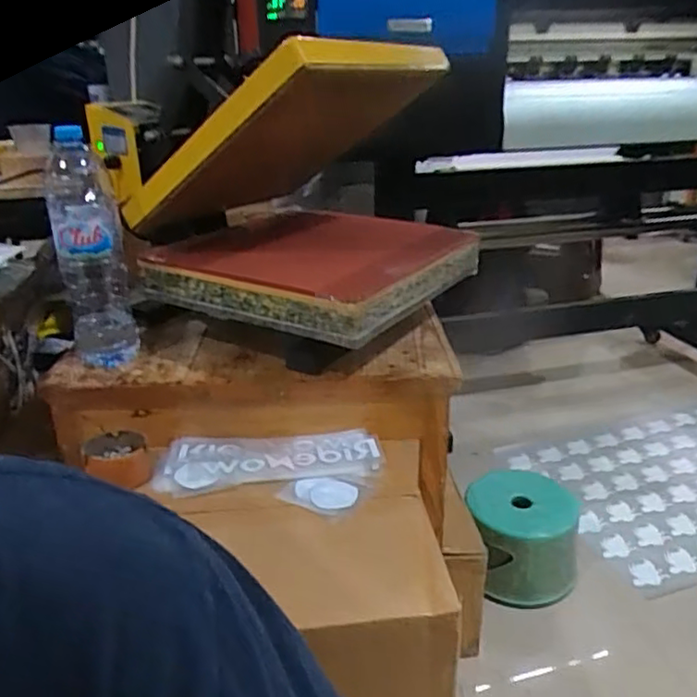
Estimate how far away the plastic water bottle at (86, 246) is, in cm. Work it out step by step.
Edges: (66, 124), (113, 367)
Actual size ≈ 34.1 cm
Size in pixels = √((113 − 66)² + (367 − 124)²) = 248 px
Focal length ≈ 630 px
Depth = focal length × actual size ÷ size in pixels = 630 × 34.1 ÷ 248 = 86.6 cm
